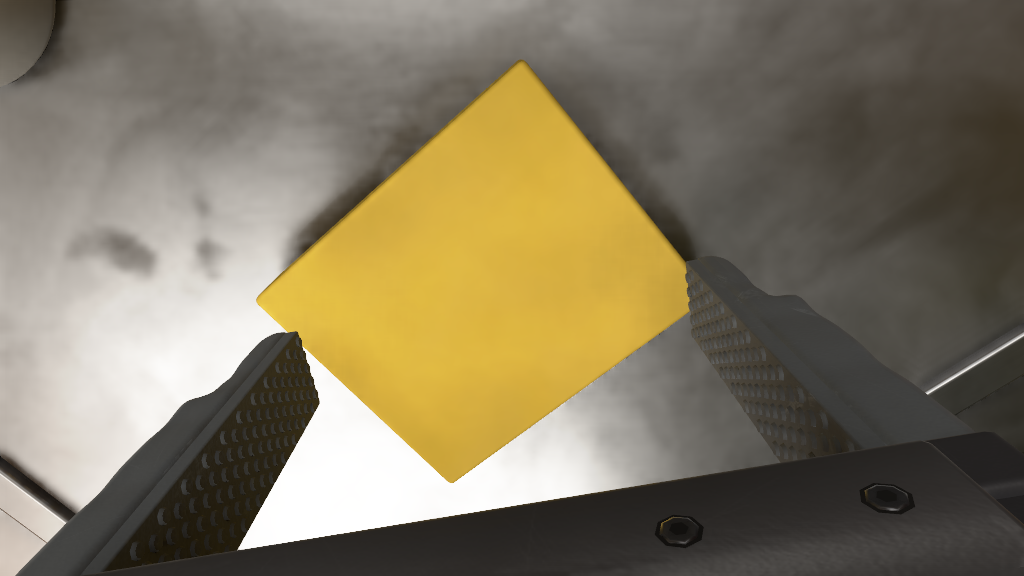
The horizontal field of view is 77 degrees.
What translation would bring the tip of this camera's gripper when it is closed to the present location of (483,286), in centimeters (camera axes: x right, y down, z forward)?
(-0.5, -1.4, 3.1)

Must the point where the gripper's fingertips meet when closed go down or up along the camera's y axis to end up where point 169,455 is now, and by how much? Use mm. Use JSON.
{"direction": "down", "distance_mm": 19}

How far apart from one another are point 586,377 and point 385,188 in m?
0.095

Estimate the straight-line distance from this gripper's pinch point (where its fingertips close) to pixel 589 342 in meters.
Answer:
0.050

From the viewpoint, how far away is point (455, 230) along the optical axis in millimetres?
210

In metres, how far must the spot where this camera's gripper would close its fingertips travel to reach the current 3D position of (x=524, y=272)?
0.036

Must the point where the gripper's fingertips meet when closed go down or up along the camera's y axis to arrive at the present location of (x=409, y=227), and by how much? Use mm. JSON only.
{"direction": "up", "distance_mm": 33}

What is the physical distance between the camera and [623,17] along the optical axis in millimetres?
210

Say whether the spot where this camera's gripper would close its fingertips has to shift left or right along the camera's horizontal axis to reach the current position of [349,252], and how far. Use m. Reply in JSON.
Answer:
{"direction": "left", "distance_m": 0.049}

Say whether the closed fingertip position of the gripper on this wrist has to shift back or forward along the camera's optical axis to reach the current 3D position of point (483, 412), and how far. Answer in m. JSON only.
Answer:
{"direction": "forward", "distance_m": 0.049}

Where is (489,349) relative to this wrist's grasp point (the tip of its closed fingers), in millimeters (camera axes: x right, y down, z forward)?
(-3, 8, 40)

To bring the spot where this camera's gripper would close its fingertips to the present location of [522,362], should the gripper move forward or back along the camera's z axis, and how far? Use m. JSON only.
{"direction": "forward", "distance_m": 0.041}

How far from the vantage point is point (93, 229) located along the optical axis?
235mm

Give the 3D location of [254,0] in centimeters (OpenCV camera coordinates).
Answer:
(-8.3, -9.3, 20.8)

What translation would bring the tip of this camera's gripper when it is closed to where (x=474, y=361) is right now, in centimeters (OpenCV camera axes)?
(-0.9, 1.3, 4.1)

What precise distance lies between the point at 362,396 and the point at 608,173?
0.381 ft

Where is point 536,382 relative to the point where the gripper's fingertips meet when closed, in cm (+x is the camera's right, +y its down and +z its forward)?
(1.3, 2.0, 4.4)

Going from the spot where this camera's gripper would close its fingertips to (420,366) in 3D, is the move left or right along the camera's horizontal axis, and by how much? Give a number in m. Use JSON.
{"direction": "left", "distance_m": 0.028}

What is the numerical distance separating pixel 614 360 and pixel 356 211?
101 millimetres

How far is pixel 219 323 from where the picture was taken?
248 millimetres
